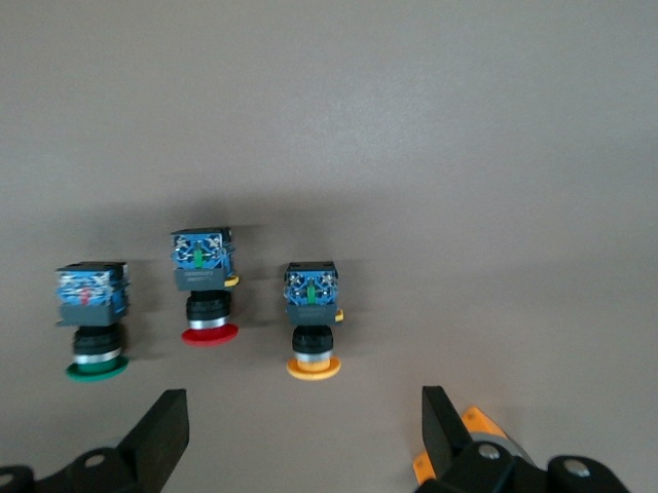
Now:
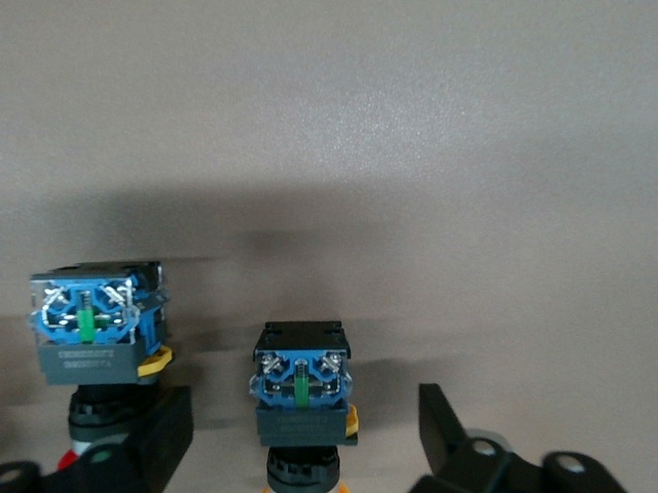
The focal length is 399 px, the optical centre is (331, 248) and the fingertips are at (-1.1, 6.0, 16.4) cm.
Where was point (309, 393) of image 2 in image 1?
[315, 295]
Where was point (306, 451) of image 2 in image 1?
[314, 328]
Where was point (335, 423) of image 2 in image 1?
[329, 312]
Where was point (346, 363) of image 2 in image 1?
[335, 279]
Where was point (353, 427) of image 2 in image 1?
[339, 316]
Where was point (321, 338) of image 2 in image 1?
[321, 267]
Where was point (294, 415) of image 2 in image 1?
[307, 308]
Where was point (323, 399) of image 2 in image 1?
[322, 299]
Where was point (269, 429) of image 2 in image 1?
[294, 315]
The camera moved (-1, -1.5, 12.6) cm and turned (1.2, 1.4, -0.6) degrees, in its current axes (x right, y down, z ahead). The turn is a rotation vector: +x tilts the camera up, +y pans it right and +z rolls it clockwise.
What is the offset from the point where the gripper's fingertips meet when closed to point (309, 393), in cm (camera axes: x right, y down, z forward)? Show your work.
Same point in image 1: (315, 295)
Lens distortion: small
Without the rotation = (315, 295) rotated by (-1.2, -1.4, 0.6) degrees = (305, 303)
Shift in y = 303 − 393 = -90 px
Pixels from centre = 303 − 248 = 55 px
Depth = (focal length × move down − pixels from centre × move ahead) / shift = (399 × (-1.5) − 55 × 12.6) / (-90) = (-598.5 − 693) / (-90) = -1291.5 / (-90) = 14.3 cm
Right of the camera = (x − centre x) × depth / focal length = (309 − 331) × 14.3 / 399 = -0.8 cm
Down from the camera = (y − centre y) × depth / focal length = (393 − 248) × 14.3 / 399 = 5.2 cm
Offset = (right, down, depth) − fingertips = (-0.8, 5.2, 14.3) − (-1.1, 6.0, 16.4) = (0.3, -0.8, -2.1) cm
Would closing now pinch that exact spot? yes
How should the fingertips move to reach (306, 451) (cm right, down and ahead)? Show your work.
Same point in image 1: (314, 328)
Lens distortion: small
Without the rotation = (314, 328) rotated by (-1.2, -1.4, 0.6) degrees = (303, 337)
Shift in y = 337 − 451 = -114 px
Pixels from centre = 337 − 248 = 89 px
Depth = (focal length × move down − pixels from centre × move ahead) / shift = (399 × (-1.5) − 89 × 12.6) / (-114) = (-598.5 − 1121.4) / (-114) = -1719.9 / (-114) = 15.1 cm
Right of the camera = (x − centre x) × depth / focal length = (306 − 331) × 15.1 / 399 = -0.9 cm
Down from the camera = (y − centre y) × depth / focal length = (451 − 248) × 15.1 / 399 = 7.7 cm
Offset = (right, down, depth) − fingertips = (-0.9, 7.7, 15.1) − (-1.1, 6.0, 16.4) = (0.2, 1.7, -1.3) cm
Would closing now pinch that exact spot? maybe
